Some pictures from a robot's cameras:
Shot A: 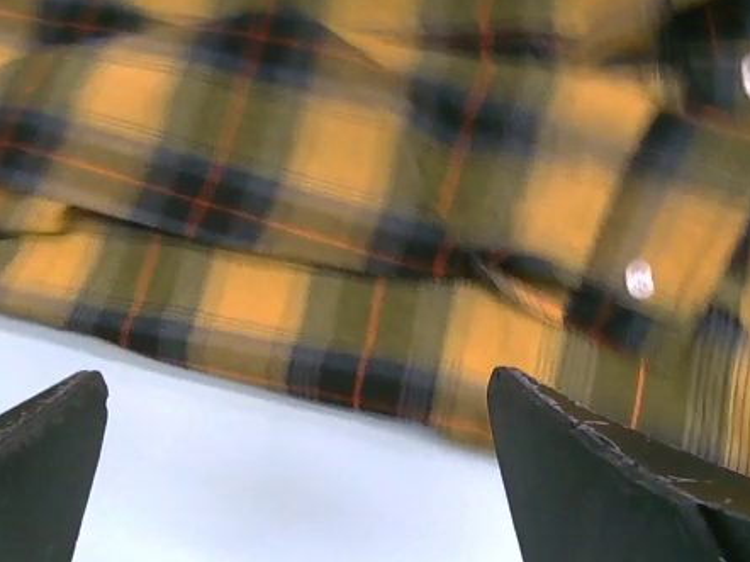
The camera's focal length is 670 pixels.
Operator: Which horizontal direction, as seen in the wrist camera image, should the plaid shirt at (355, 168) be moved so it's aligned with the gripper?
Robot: left
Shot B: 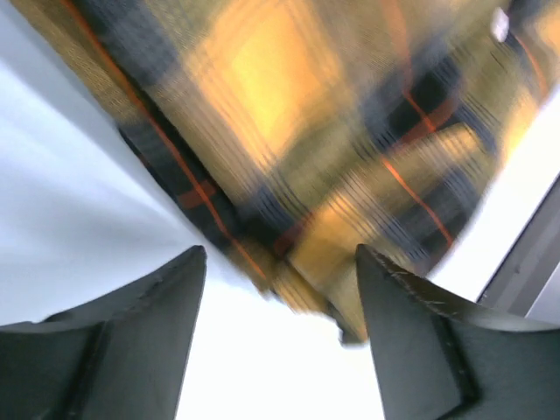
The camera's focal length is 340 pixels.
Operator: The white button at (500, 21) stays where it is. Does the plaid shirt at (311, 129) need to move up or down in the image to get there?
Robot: up
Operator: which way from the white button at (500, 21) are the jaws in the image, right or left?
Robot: left
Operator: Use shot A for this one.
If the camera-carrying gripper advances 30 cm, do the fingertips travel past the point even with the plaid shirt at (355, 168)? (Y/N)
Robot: Y
